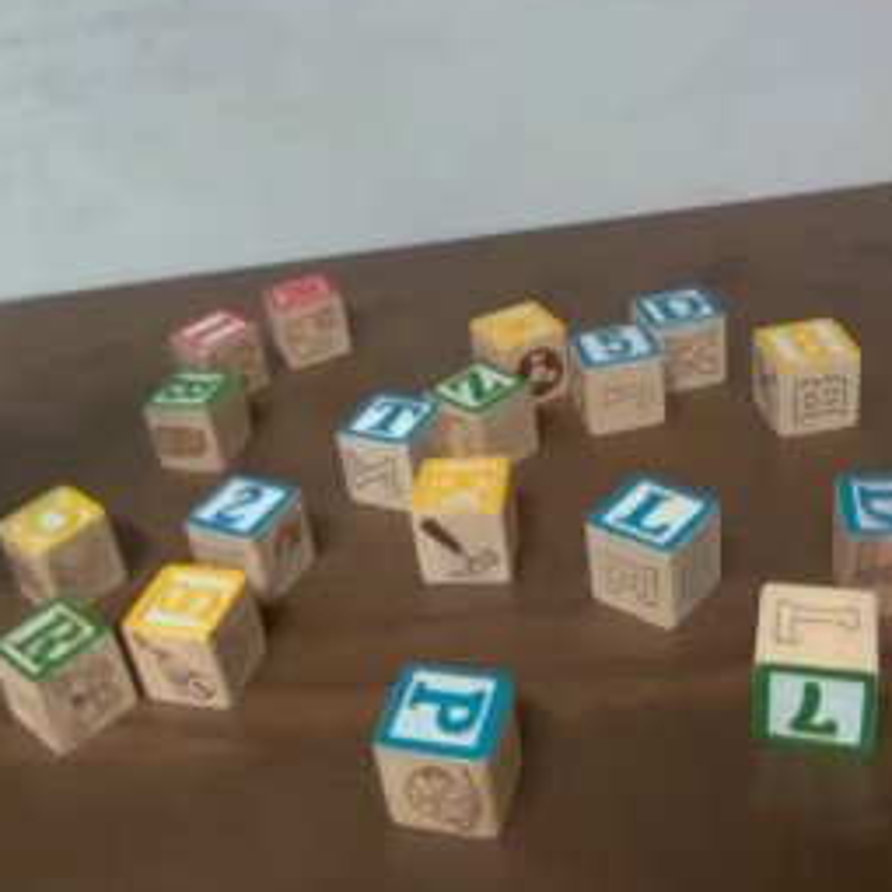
Operator: Between the green block at (813, 701) and the yellow-topped cube at (463, 491), which is further from where the shot was taken?
Robot: yellow-topped cube
Operator: Before the grasp: does the green-faced cube at (57, 659) fit within a 20 millimeters grip aperture? (Y/N)
Robot: N.
Operator: Before the grasp: does the yellow-topped cube at (463, 491) fit within a 50 millimeters grip aperture? (Y/N)
Robot: Y.
